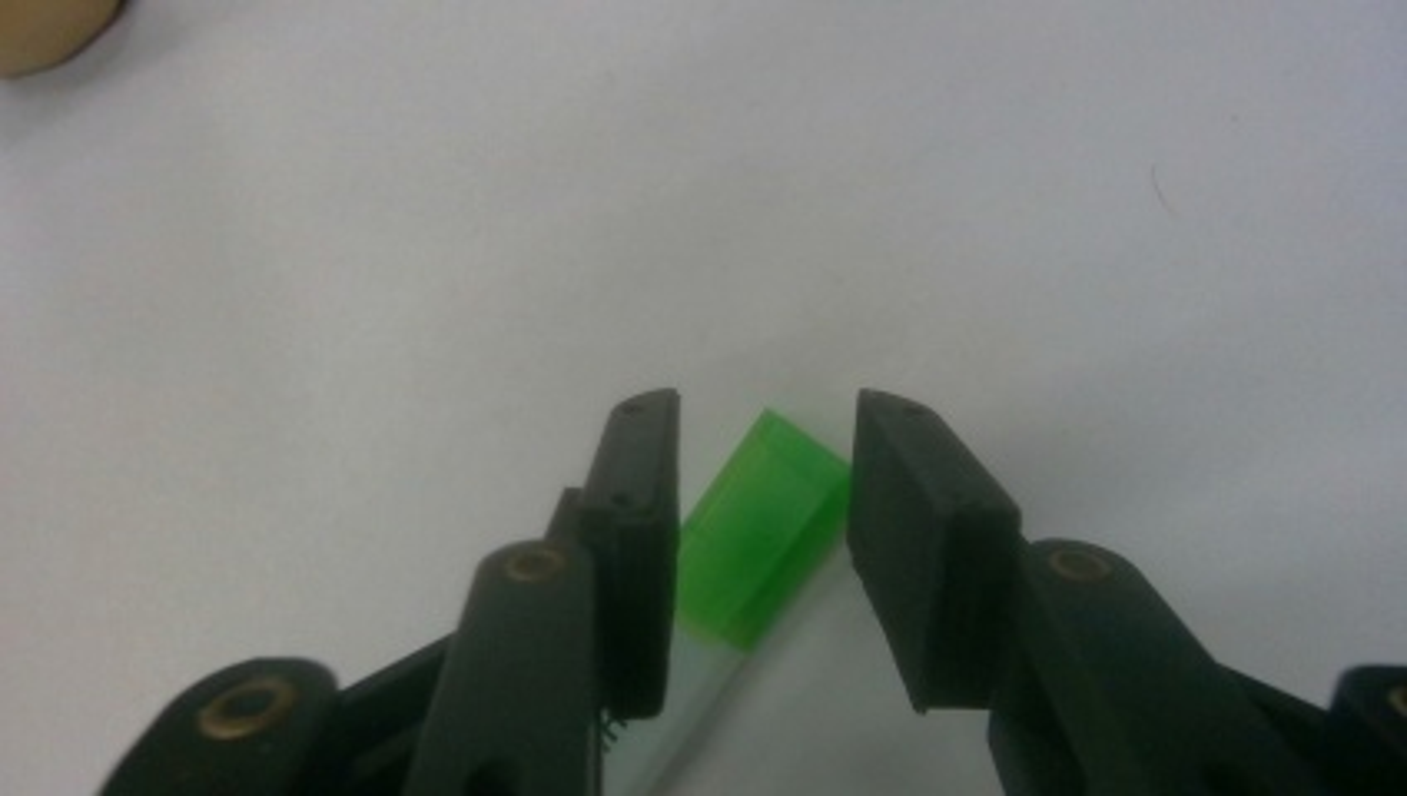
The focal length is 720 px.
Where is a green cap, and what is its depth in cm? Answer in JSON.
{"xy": [764, 522], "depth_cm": 14.3}
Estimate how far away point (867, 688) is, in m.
0.146
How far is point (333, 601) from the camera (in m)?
0.177
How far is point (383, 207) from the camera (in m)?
0.183
